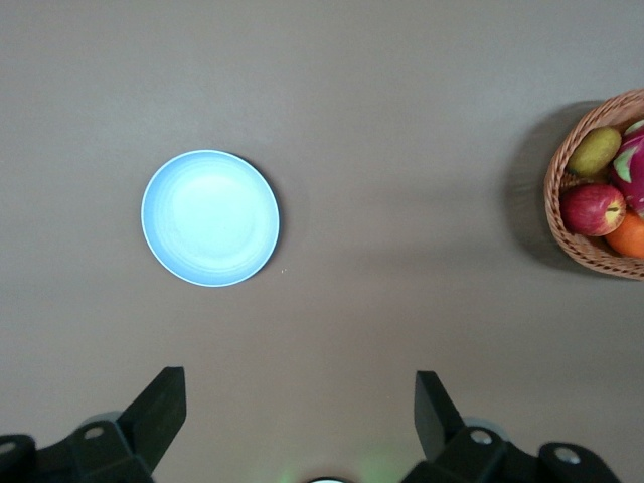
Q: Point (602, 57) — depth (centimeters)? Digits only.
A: 53.3
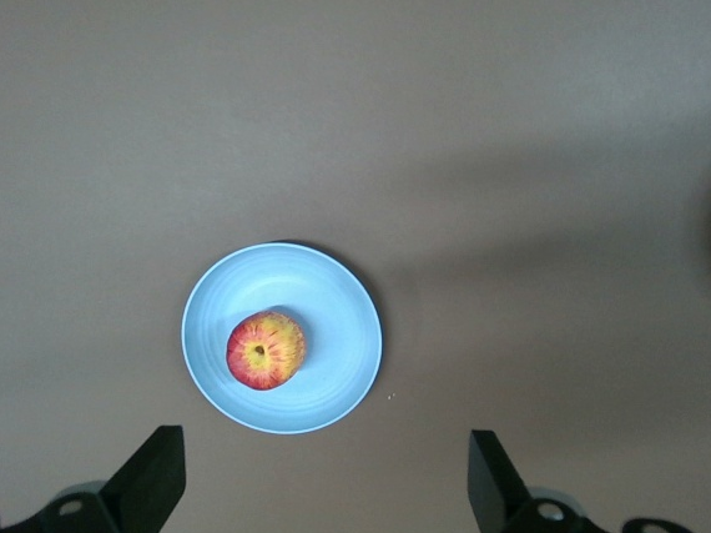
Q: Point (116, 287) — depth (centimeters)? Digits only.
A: 50.0
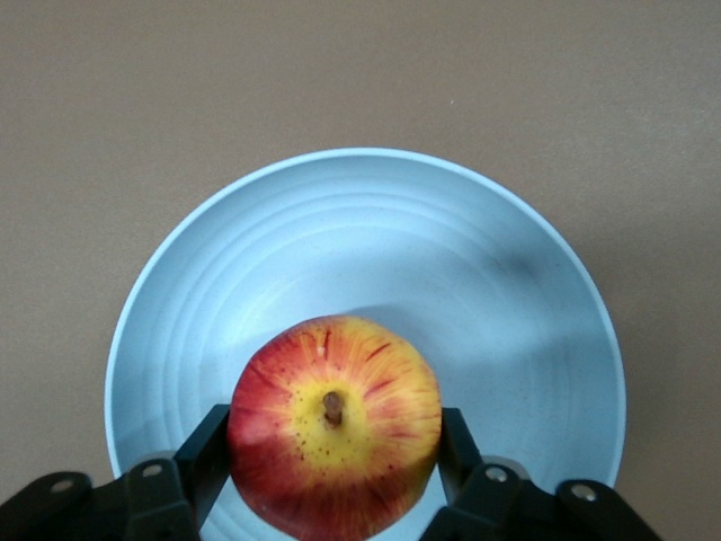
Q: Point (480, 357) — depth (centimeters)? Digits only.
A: 18.3
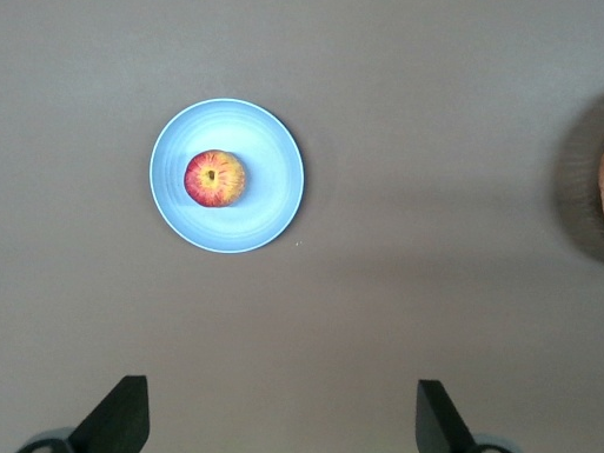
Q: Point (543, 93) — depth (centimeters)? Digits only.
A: 57.8
